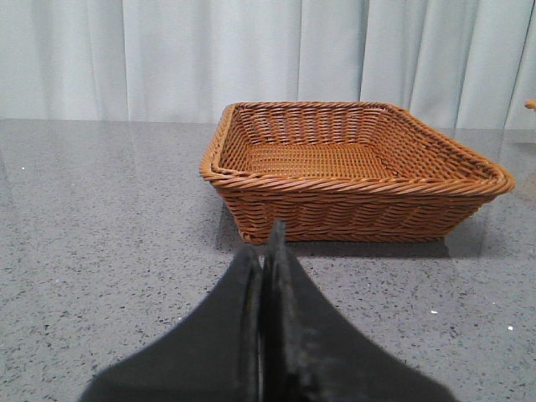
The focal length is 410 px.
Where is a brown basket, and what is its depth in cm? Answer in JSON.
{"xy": [352, 202], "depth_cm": 30.4}
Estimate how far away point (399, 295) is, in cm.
27.9
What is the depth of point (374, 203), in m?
0.308
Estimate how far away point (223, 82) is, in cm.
75.8
